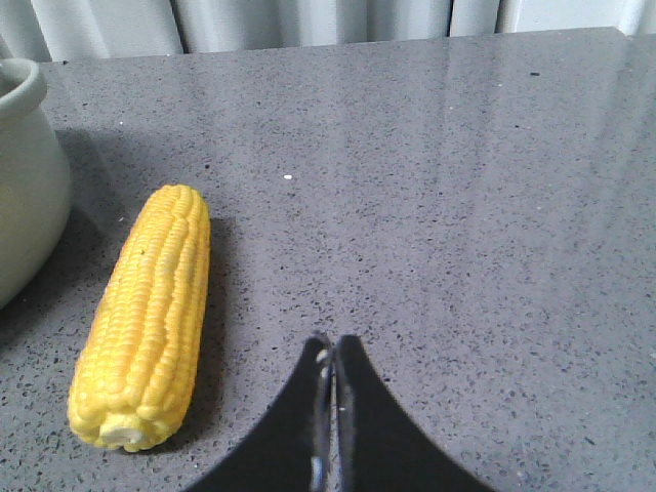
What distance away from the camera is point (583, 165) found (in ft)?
1.213

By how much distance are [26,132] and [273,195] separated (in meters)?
0.154

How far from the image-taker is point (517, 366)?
9.73 inches

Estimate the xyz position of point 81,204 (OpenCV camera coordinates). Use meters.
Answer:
(-0.181, -0.022, 0.366)

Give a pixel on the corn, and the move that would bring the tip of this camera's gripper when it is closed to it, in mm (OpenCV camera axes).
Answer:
[145, 318], offset (-83, 5, 104)

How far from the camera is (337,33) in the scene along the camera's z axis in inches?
22.58

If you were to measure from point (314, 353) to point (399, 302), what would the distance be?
0.182 meters

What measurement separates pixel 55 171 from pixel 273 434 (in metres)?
0.276

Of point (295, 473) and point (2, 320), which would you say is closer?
point (295, 473)

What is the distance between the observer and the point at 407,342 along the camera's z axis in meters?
0.260

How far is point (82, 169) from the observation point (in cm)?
40.1

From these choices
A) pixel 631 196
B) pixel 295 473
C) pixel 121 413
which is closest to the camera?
pixel 295 473

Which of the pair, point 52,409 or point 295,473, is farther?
point 52,409

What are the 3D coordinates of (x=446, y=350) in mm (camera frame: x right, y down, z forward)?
(58, 58, 256)

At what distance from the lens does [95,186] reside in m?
0.382

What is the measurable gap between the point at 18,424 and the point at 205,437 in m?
0.090

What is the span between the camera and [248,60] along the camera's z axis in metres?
0.546

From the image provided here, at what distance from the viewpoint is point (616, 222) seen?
32.1 cm
